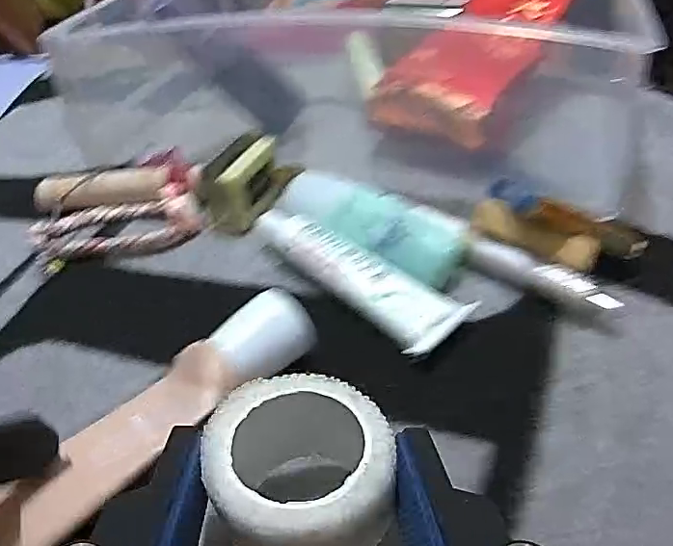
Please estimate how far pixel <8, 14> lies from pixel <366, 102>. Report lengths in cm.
191.6 centimetres
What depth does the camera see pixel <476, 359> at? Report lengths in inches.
6.5 inches
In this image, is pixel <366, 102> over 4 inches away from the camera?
yes
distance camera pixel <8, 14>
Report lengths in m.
1.596 metres
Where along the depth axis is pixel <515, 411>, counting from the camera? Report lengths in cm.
15.1 centimetres
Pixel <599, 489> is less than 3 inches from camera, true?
no
